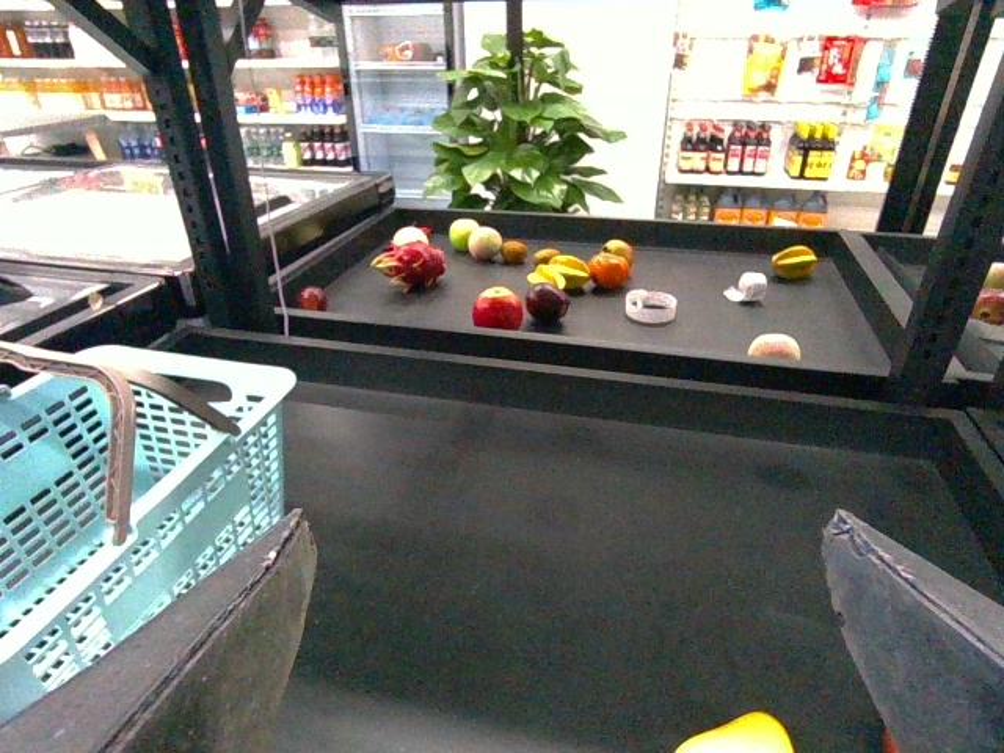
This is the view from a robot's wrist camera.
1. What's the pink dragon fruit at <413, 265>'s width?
Maybe 12.7 centimetres.
